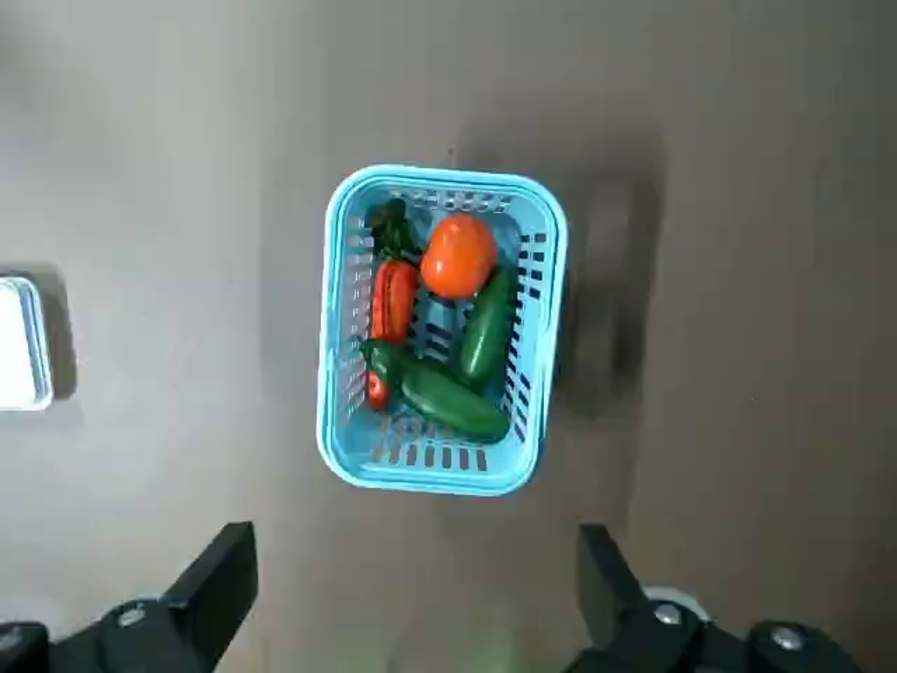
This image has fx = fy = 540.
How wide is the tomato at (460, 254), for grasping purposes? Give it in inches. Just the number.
2.7
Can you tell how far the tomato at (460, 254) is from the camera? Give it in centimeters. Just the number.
51.6
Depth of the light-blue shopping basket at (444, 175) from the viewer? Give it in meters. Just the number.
0.436
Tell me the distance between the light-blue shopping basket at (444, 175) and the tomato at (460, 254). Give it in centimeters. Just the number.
9.6
